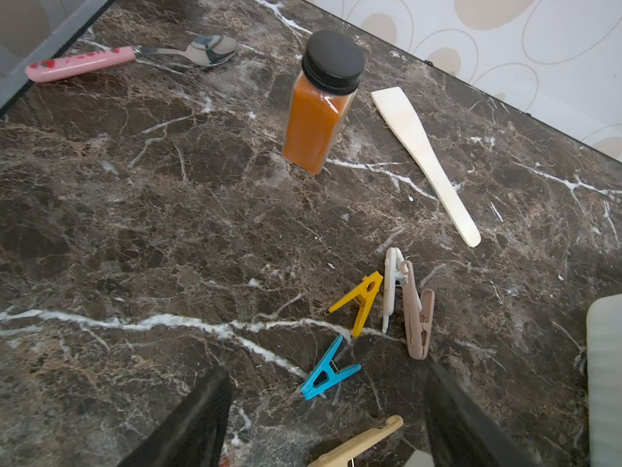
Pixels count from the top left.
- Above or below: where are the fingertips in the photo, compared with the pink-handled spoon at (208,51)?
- Below.
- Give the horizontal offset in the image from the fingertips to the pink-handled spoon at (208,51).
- Left: 12.2 centimetres.
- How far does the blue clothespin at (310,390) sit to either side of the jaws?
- Left: 1.2 centimetres.
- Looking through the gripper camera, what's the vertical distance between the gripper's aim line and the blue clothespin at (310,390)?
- Down: 9.9 centimetres.
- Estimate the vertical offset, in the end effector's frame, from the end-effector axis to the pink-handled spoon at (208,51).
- Up: 12.3 centimetres.
